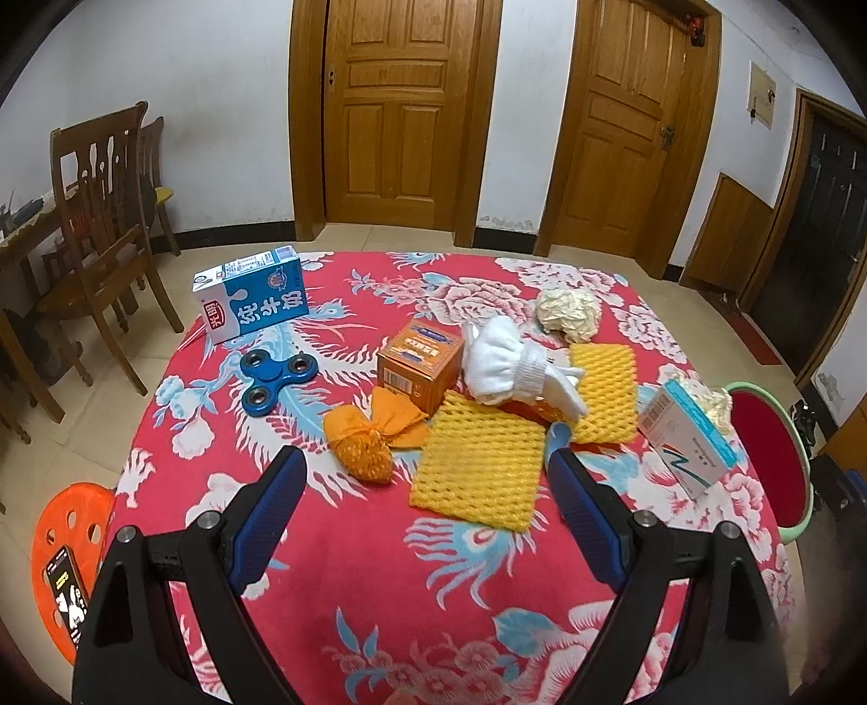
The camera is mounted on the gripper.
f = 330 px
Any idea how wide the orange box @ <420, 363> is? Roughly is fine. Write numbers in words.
five centimetres
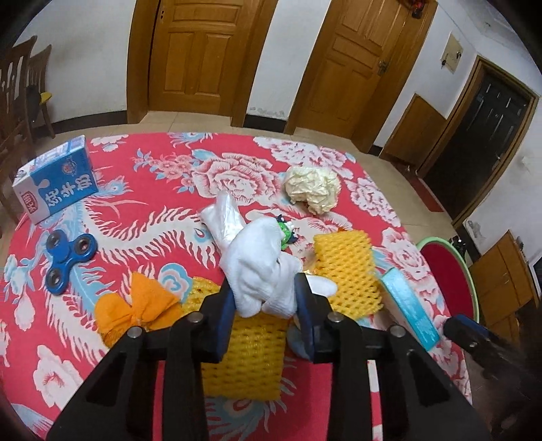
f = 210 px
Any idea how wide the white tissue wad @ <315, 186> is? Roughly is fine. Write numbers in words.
six centimetres
